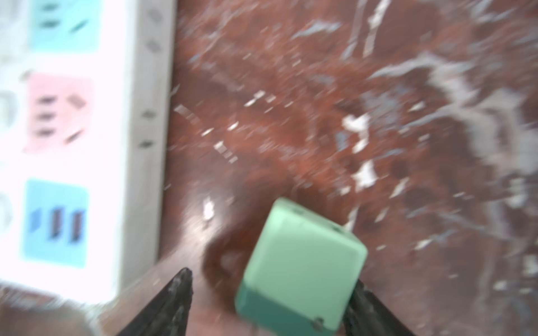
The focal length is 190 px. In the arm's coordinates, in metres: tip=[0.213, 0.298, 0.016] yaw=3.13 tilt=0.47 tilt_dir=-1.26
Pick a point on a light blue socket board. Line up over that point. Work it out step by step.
Light blue socket board: at (55, 201)
Where the gripper would land: (259, 277)
Error right in the image: about -0.086 m
Error up in the image: about 0.038 m
Image right, in the arm's axes = (cos(yaw), sin(yaw)) = (cos(3.13), sin(3.13)) = (-1.000, 0.012)
Image up, in the arm's axes = (-sin(yaw), cos(yaw)) = (-0.012, -1.000)
Move = error right * image right + error up * image up = -0.086 * (-1.000, 0.012) + 0.038 * (-0.012, -1.000) = (0.086, -0.039) m
New position = tip + move = (0.213, 0.298) + (0.086, -0.039) = (0.299, 0.259) m
Length of the move = sqrt(0.086^2 + (-0.039)^2) = 0.094 m
Lined up to begin with (within 0.02 m)? 0.094 >= 0.02, so no
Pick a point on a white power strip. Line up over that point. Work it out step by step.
White power strip: at (87, 53)
Where the gripper would land: (259, 277)
Error right in the image: about -0.068 m
Error up in the image: about 0.096 m
Image right, in the arm's axes = (cos(yaw), sin(yaw)) = (cos(3.13), sin(3.13)) = (-1.000, 0.012)
Image up, in the arm's axes = (-sin(yaw), cos(yaw)) = (-0.012, -1.000)
Move = error right * image right + error up * image up = -0.068 * (-1.000, 0.012) + 0.096 * (-0.012, -1.000) = (0.067, -0.097) m
New position = tip + move = (0.213, 0.298) + (0.067, -0.097) = (0.280, 0.201) m
Length of the move = sqrt(0.067^2 + (-0.097)^2) = 0.118 m
Lined up to begin with (within 0.02 m)? 0.118 >= 0.02, so no
